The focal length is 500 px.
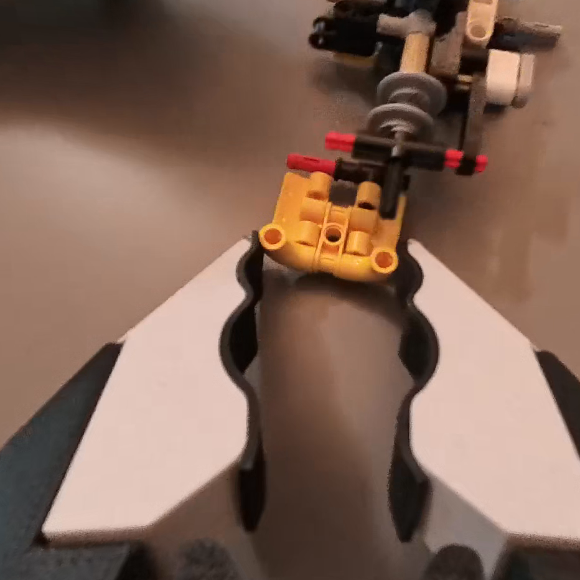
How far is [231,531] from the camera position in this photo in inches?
5.50

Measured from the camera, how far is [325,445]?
0.474ft

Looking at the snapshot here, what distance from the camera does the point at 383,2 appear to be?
0.514 ft

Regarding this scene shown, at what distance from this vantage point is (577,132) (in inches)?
6.56

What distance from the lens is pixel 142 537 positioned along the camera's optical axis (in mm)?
64

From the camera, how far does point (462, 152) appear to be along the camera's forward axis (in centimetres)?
12.6

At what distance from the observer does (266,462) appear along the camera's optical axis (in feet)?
0.475

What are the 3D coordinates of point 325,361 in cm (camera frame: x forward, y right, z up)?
(15.2, 1.2, -2.2)

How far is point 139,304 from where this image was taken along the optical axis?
16.2 cm

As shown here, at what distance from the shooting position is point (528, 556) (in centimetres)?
5.9

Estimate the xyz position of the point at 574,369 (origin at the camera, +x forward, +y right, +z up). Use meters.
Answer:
(0.144, 0.086, -0.024)
